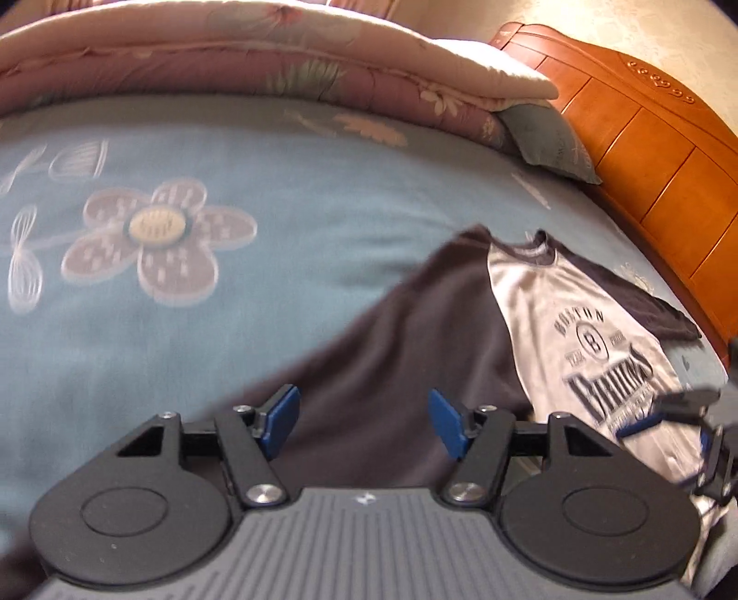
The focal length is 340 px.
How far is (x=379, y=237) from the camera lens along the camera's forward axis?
34.2 cm

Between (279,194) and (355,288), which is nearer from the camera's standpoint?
(355,288)

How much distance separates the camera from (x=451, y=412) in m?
0.11

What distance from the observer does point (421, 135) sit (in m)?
0.69

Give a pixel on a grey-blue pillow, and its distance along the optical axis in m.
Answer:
(549,139), 0.818 m

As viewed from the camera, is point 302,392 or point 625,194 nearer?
point 302,392

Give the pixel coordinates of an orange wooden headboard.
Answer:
[646,153]

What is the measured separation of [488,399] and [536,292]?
21.8 cm

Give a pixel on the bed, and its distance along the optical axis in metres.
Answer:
[230, 323], 0.219 metres

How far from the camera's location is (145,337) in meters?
0.19

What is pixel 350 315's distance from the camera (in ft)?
0.85

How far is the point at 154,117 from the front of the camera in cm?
38.9

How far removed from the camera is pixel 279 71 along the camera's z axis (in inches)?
21.87

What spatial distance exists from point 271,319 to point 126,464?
0.18 metres

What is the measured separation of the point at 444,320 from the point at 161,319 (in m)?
0.21

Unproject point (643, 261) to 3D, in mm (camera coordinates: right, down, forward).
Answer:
(860, -153, 794)

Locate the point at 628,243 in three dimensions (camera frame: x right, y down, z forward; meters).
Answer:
(0.837, -0.213, 0.837)

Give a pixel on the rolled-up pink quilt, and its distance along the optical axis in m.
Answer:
(276, 60), 0.539 m

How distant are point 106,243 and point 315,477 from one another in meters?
0.24

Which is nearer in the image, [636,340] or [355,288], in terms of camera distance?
[355,288]

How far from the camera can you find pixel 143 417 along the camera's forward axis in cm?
15.5
